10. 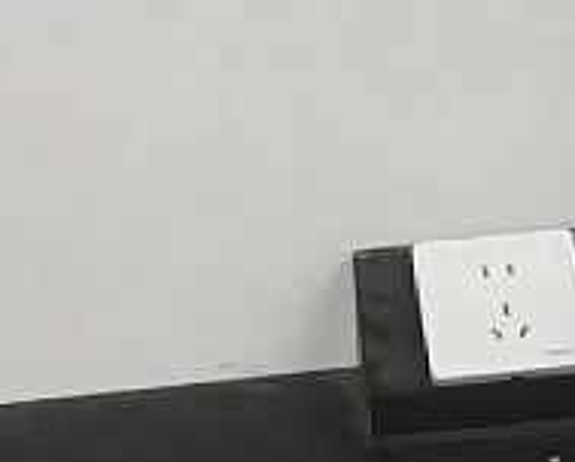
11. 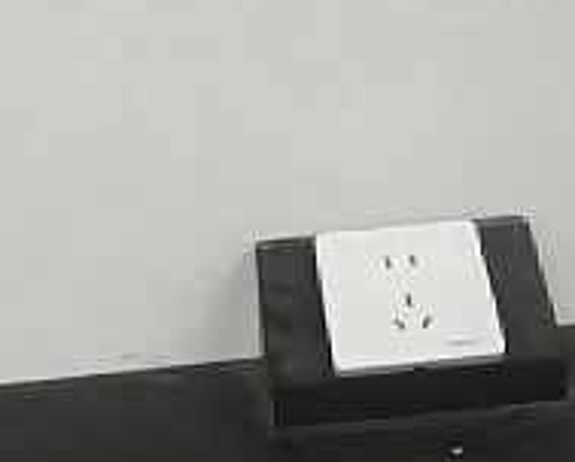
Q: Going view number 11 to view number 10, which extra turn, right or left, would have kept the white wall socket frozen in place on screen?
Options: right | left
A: right
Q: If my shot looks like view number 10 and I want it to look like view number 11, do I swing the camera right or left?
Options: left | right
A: right
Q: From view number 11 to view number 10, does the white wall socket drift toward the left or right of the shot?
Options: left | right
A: right
